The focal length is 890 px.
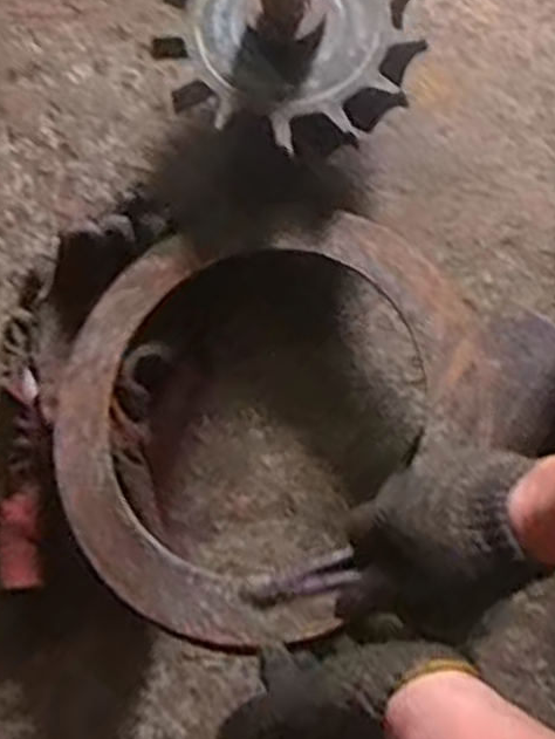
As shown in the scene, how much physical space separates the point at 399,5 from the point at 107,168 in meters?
0.33

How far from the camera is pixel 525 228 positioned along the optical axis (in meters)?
0.82

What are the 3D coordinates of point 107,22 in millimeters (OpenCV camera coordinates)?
(-179, -364, 907)

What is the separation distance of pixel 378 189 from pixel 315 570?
379 millimetres

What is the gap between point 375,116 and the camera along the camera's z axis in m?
0.81

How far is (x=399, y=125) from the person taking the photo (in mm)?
844

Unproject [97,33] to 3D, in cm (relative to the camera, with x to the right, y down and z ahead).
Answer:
(-18.8, -35.2, 90.7)

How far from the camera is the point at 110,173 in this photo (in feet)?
2.89

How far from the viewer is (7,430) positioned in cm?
83.6

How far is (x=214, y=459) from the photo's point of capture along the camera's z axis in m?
0.82

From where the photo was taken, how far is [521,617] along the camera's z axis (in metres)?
0.78

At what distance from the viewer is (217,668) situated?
808 millimetres

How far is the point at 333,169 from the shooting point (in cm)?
84.2

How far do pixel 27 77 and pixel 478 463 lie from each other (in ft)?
2.02

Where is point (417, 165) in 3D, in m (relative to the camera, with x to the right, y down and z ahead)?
(0.137, -0.199, 0.840)

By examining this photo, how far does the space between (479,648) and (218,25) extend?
1.910ft
